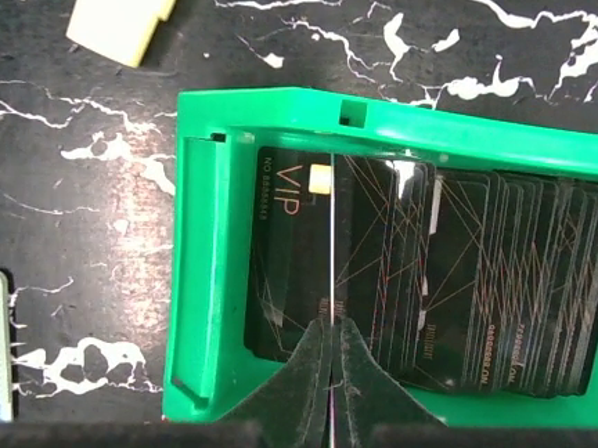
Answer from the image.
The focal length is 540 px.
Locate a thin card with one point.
<335, 241>
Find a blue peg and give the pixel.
Can't see any blue peg
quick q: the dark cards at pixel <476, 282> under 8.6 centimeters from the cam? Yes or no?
No
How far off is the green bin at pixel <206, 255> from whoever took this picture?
18.5 centimeters
